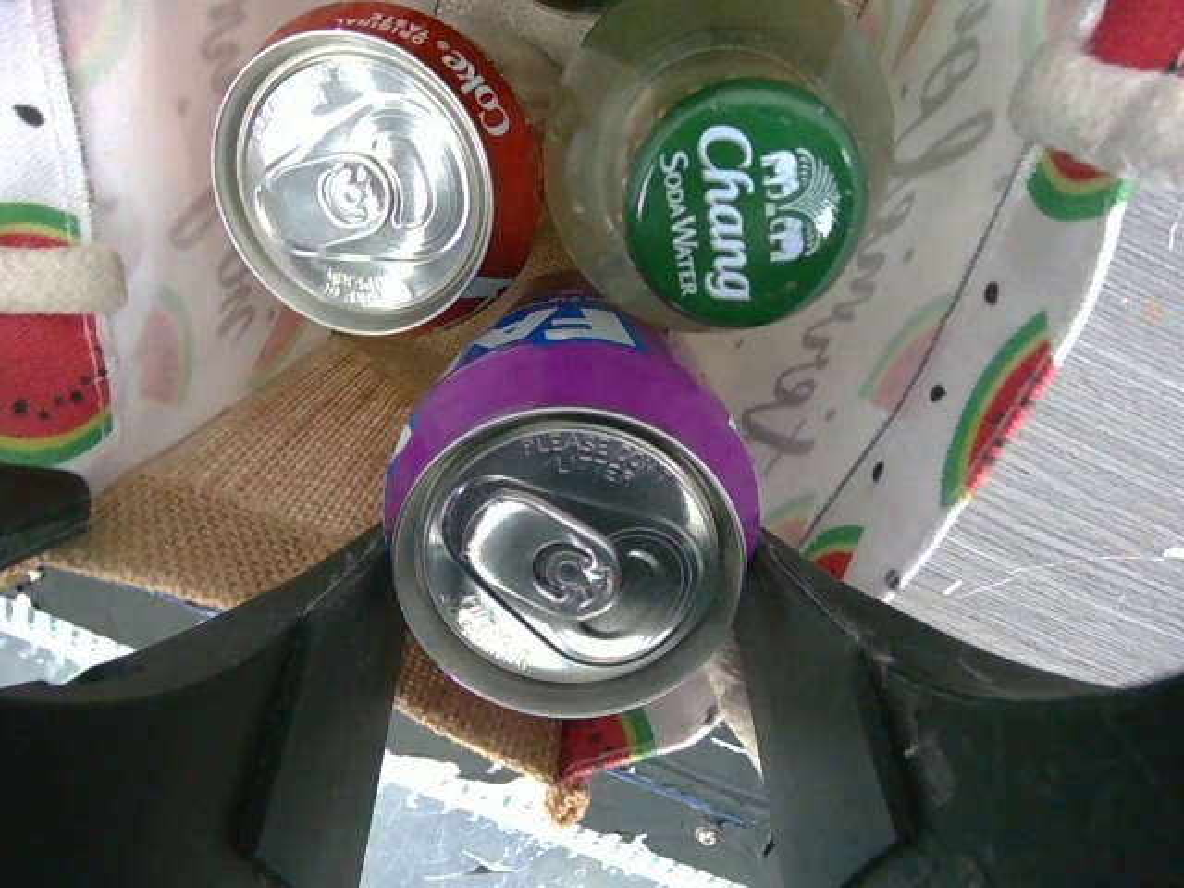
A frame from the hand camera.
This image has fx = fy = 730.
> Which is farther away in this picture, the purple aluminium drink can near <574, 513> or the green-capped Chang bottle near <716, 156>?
purple aluminium drink can
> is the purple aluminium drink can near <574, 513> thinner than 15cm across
Yes.
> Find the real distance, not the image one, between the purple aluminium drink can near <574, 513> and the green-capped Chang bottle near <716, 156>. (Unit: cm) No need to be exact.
5
